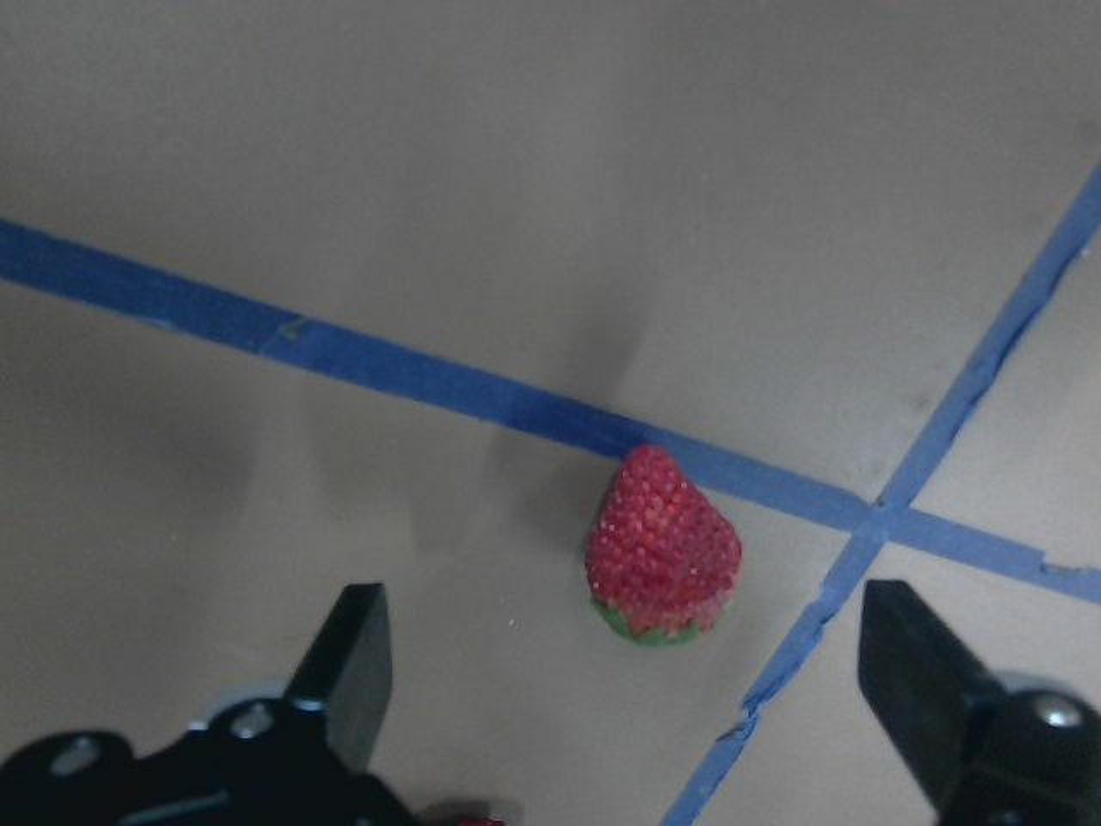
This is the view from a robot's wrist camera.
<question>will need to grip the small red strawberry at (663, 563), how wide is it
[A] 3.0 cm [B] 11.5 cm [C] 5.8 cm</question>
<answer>[A] 3.0 cm</answer>
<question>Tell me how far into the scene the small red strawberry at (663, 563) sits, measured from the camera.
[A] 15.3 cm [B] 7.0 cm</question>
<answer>[A] 15.3 cm</answer>
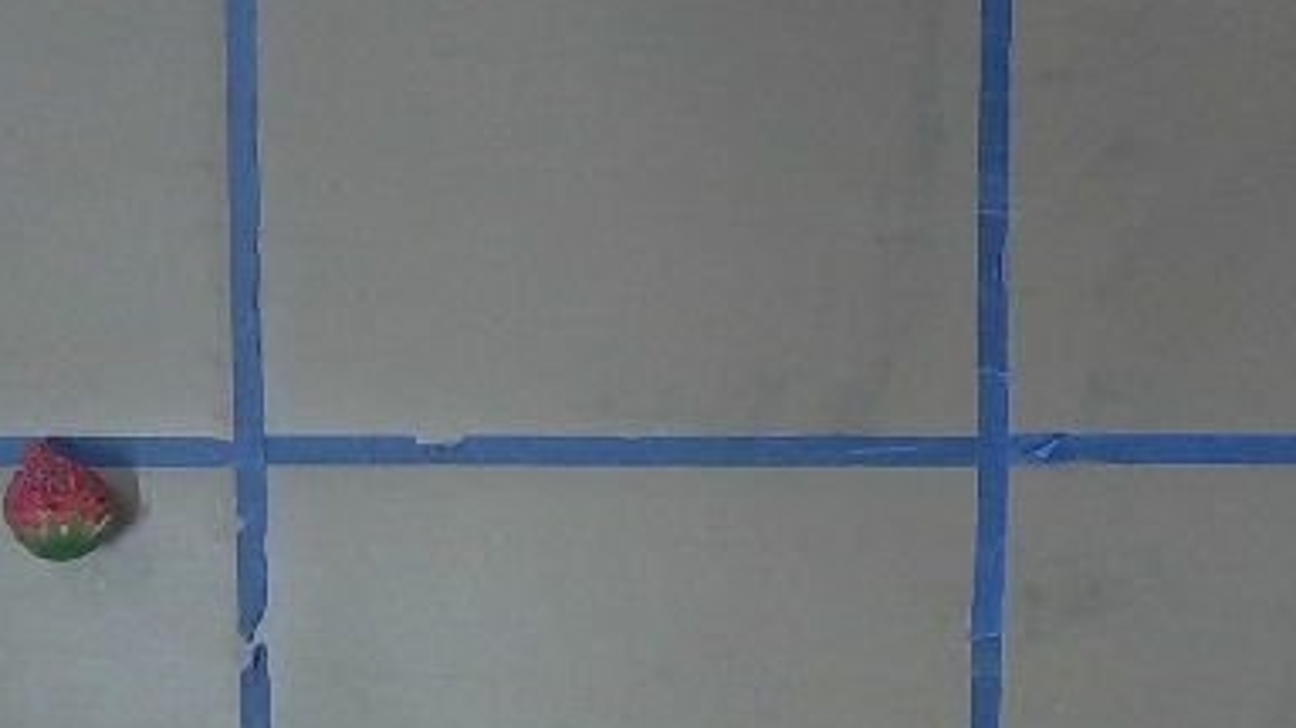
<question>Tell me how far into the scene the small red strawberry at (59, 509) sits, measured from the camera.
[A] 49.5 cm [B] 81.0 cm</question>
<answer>[A] 49.5 cm</answer>
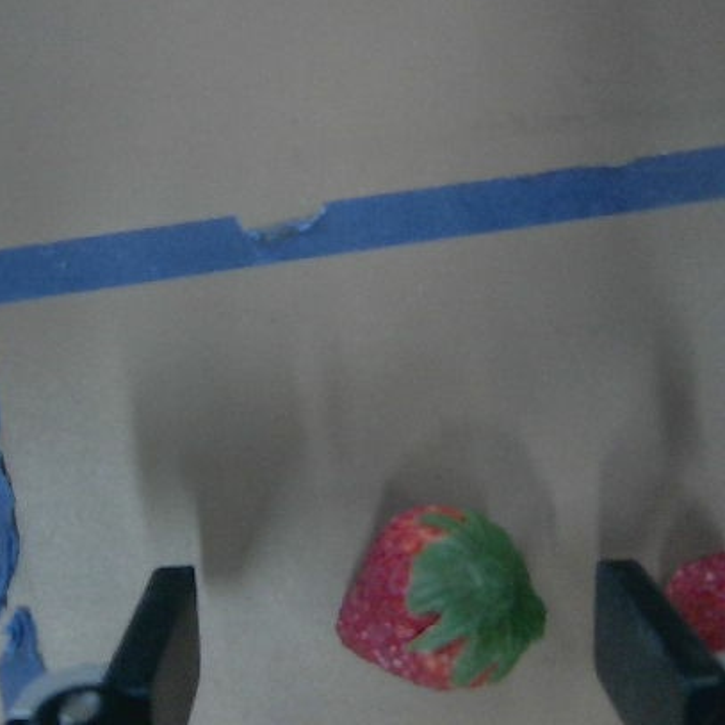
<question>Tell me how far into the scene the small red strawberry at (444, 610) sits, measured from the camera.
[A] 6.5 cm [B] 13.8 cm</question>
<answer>[B] 13.8 cm</answer>
